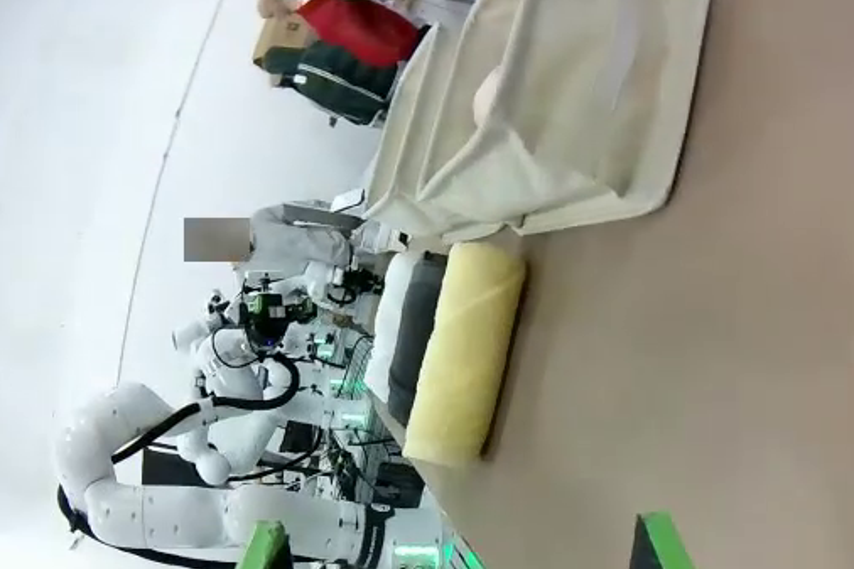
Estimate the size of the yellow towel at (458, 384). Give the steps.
True size ≈ 20.8 cm
Edges: (439, 462), (493, 246)
Size in the image = sqrt((493 - 439)^2 + (462 - 246)^2) = 223 px
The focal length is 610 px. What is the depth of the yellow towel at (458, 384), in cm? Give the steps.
Distance = focal length * true size / size in the image = 610 * 20.8 / 223 = 56.9 cm
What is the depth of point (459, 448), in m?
0.57
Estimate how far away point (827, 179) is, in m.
0.25
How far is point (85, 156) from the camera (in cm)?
371.1
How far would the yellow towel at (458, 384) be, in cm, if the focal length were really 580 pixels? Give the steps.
Distance = focal length * true size / size in the image = 580 * 20.8 / 223 = 54.1 cm
